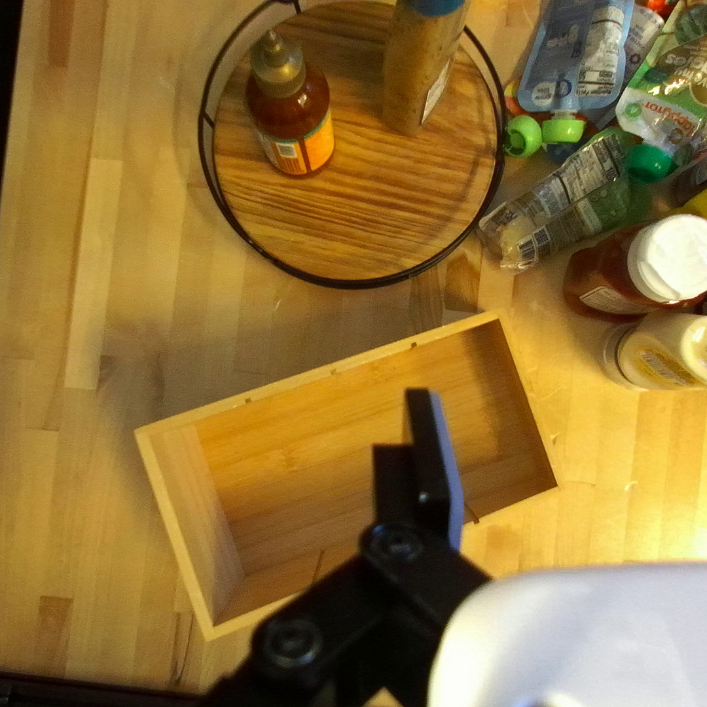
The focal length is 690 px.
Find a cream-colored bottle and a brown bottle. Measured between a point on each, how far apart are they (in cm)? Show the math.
Cream-colored bottle: at (680, 352), depth: about 43.4 cm
Brown bottle: at (287, 87), depth: about 41.1 cm
Difference across the image: about 29.2 cm
Depth difference = 43.4 - 41.1 = 2.3 cm
Distance = sqrt(difference across the image^2 + depth difference^2) = sqrt(29.2^2 + 2.3^2) = 29.3 cm
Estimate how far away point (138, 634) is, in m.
0.57
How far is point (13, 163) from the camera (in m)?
0.58
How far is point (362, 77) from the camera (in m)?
0.55
